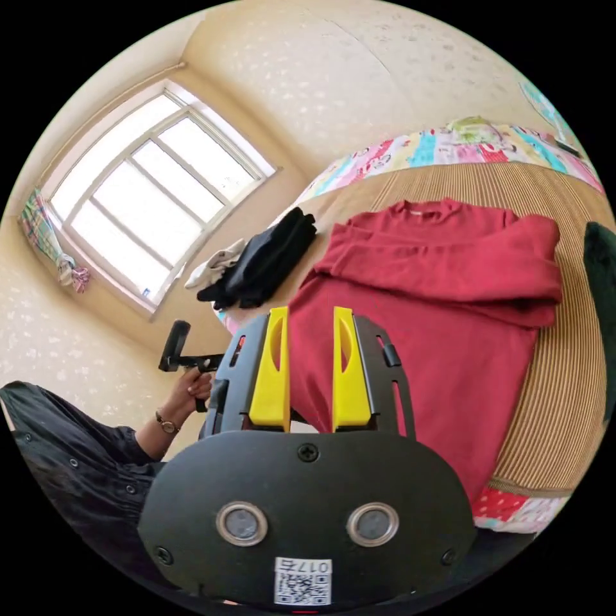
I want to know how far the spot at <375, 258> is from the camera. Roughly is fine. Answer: 39 centimetres, roughly.
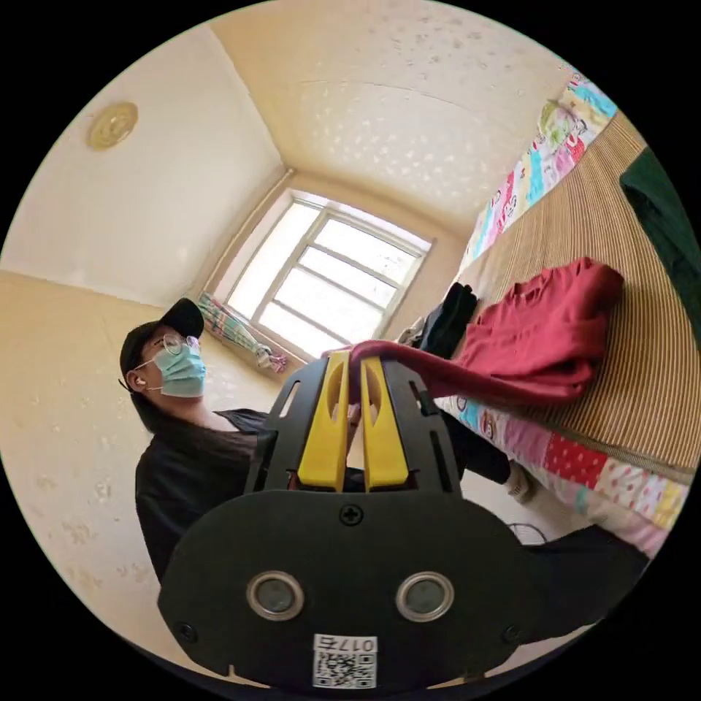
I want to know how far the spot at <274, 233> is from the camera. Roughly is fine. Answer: 228 centimetres, roughly.
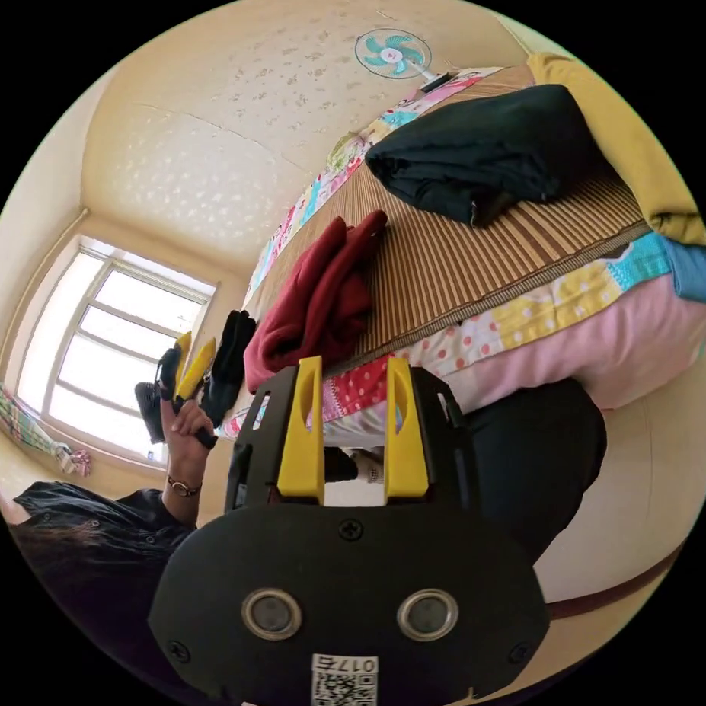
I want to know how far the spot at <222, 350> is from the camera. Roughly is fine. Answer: 83 centimetres, roughly.
